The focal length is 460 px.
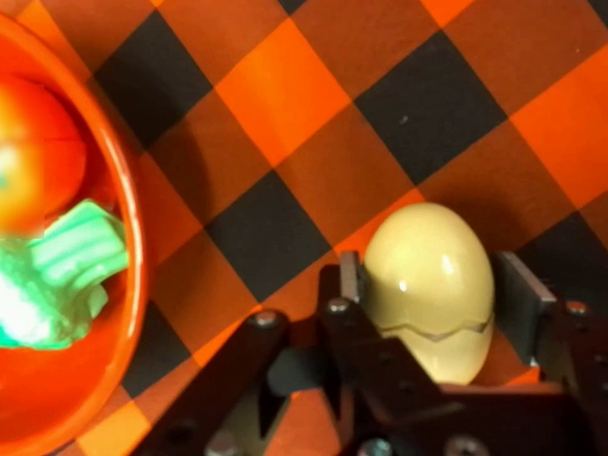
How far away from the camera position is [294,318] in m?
0.195

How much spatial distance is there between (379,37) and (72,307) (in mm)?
155

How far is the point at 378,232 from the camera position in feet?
0.524

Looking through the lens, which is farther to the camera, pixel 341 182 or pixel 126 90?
pixel 126 90

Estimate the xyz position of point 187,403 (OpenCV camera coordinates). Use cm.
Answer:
(-2.2, 3.4, 9.2)

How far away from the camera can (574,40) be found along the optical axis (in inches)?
5.94

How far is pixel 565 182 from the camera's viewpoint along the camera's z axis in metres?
0.158

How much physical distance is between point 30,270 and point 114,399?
0.084 m

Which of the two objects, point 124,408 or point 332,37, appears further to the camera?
point 124,408

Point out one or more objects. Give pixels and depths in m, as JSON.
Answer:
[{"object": "egg", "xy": [433, 259], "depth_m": 0.144}, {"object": "toy tomato", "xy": [60, 145], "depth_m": 0.182}, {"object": "red bowl", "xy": [132, 266], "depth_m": 0.147}]

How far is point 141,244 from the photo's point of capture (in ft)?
0.481

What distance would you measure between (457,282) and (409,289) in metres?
0.015

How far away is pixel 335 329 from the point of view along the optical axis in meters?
0.114

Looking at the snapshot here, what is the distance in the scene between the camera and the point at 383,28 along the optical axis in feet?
0.553

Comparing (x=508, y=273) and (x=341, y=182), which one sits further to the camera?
(x=341, y=182)

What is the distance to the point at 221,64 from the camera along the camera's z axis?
189mm

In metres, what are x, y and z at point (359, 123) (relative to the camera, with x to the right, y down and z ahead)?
(0.021, -0.040, 0.176)

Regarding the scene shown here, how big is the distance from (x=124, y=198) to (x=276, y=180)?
0.062 meters
